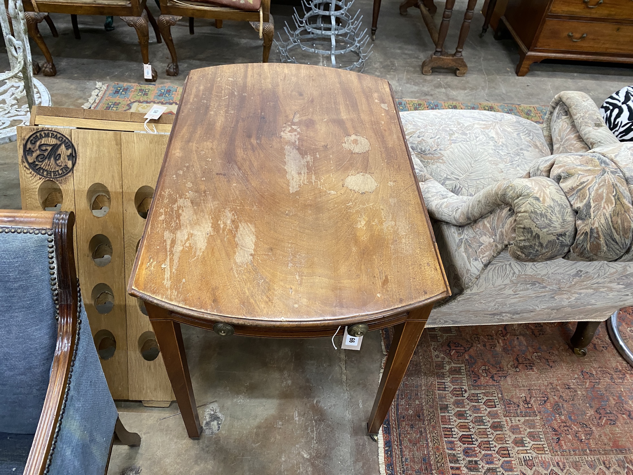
Query: How far back from the lens is the surface at (x=315, y=188)?
Result: The camera is separated from the surface at (x=315, y=188) by 111.0cm.
Query: From the camera's point of view, how much farther is the surface at (x=514, y=160) than the table top @ (x=287, y=202)?
Result: From the viewpoint, the surface at (x=514, y=160) is farther than the table top @ (x=287, y=202) by approximately 40.0cm.
Query: how far away is the table top @ (x=287, y=202) from the surface at (x=315, y=188)
Result: Measured in 3D, the distance from the surface at (x=315, y=188) to the table top @ (x=287, y=202) is 7.0cm.
Query: How far from the camera would you say the surface at (x=294, y=204) is?
Result: In this image, the depth of the surface at (x=294, y=204) is roughly 107.7cm.
Query: what is distance between the surface at (x=294, y=204) and the surface at (x=514, y=160)
Result: The vector from the surface at (x=294, y=204) to the surface at (x=514, y=160) has a length of 70.6cm.
Query: How much distance separates the camera from the surface at (x=348, y=81)?
Result: The surface at (x=348, y=81) sits 140.4cm from the camera.
